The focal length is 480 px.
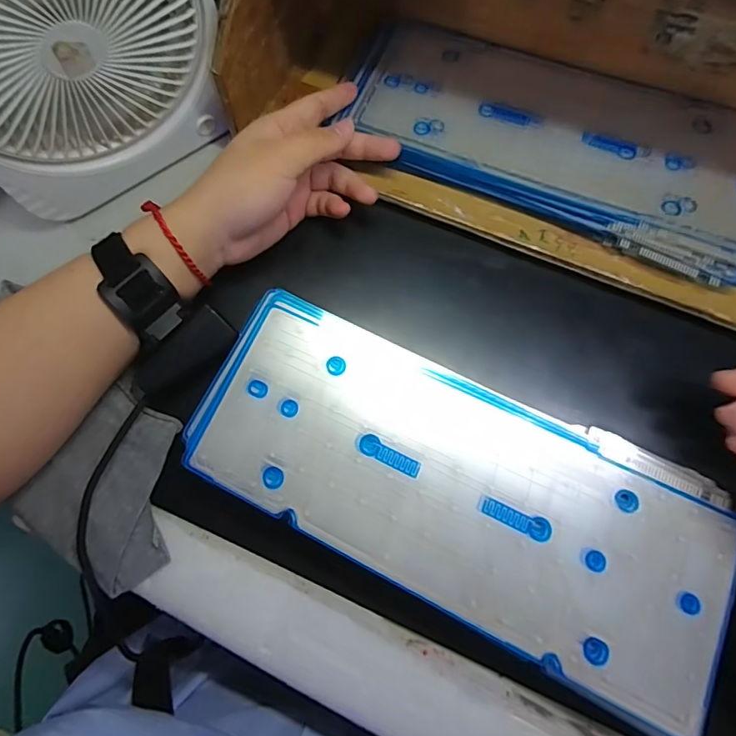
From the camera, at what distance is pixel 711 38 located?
1.022 feet

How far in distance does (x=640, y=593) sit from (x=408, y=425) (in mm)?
139

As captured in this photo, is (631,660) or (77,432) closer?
(631,660)

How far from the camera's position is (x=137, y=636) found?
0.482m

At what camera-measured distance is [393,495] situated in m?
0.280

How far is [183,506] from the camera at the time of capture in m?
0.317

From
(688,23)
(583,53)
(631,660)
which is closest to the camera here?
(631,660)

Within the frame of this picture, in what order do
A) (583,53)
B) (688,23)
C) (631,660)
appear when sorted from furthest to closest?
(583,53), (688,23), (631,660)

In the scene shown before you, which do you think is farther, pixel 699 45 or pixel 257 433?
pixel 699 45

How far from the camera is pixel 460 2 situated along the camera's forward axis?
0.335 m

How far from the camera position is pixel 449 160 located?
13.02 inches

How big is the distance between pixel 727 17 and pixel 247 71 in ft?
1.011

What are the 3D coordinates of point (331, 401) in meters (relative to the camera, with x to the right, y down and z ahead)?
(-0.024, 0.018, 0.288)

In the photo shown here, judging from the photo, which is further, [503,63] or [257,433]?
[503,63]

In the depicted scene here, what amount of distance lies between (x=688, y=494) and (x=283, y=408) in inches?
8.74

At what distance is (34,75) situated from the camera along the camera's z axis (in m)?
0.254

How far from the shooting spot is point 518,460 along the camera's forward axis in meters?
0.284

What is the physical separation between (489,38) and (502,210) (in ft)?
0.456

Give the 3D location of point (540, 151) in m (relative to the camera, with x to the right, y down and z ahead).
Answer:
(0.116, -0.151, 0.330)

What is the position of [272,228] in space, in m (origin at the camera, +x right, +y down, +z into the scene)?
(-0.070, -0.100, 0.328)

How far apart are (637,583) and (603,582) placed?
0.054ft

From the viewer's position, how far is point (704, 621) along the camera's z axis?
27.2 centimetres

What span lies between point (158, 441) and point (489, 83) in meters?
0.350
